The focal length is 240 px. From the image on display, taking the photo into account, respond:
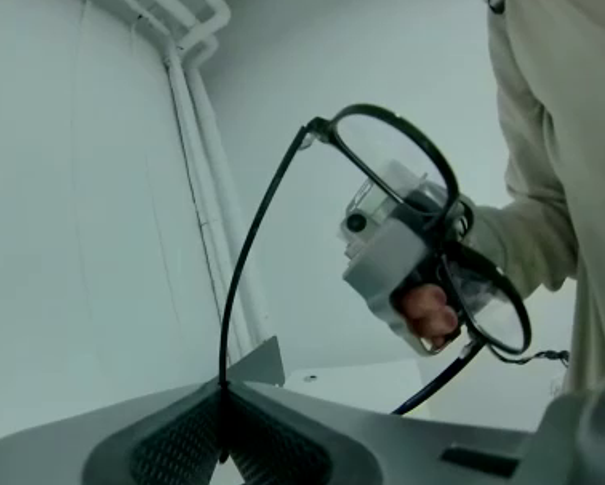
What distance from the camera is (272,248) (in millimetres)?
1166

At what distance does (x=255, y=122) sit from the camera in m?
1.26

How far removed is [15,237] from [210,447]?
601 millimetres

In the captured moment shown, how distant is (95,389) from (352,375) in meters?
0.97

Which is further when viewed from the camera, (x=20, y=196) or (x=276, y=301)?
(x=276, y=301)

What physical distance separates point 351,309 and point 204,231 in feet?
2.43

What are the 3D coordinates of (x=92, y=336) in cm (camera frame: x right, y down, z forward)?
(-48.0, 22.2, 39.5)

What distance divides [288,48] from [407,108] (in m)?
0.76

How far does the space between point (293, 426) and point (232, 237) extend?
1070mm

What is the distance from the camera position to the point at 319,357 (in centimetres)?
108.7

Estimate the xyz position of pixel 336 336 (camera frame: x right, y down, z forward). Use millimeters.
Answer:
(171, 425, 1093)

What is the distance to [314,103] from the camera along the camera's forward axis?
1230 millimetres

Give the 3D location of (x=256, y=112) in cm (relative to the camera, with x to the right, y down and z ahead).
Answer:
(-21.7, -72.4, 126.8)

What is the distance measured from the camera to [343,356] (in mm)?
1080

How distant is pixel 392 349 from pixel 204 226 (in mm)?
1003

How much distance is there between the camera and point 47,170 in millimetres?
386

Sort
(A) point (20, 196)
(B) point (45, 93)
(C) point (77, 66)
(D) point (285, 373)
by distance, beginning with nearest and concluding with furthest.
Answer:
(A) point (20, 196) < (B) point (45, 93) < (C) point (77, 66) < (D) point (285, 373)

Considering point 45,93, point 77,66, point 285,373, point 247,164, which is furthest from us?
point 247,164

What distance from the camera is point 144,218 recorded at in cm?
68.7

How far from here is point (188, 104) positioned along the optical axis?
1.10m

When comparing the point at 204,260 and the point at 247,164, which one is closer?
the point at 204,260

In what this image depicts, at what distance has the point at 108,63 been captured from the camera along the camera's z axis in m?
0.69

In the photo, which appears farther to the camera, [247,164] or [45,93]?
[247,164]
